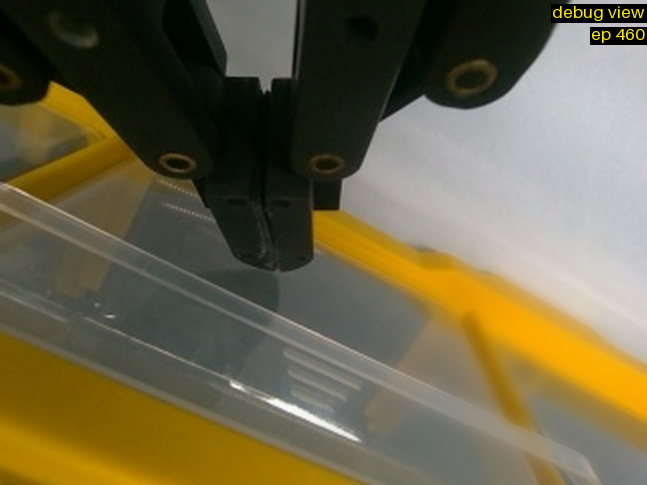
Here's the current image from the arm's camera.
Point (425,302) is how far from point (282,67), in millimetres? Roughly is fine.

87 millimetres

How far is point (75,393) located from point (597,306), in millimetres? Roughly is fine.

186 millimetres

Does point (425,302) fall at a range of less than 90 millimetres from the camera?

no

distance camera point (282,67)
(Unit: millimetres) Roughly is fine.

140 millimetres

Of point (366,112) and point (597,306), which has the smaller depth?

point (366,112)

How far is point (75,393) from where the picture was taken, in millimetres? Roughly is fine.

50 millimetres

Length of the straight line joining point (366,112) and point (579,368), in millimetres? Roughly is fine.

140 millimetres

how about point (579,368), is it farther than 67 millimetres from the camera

yes

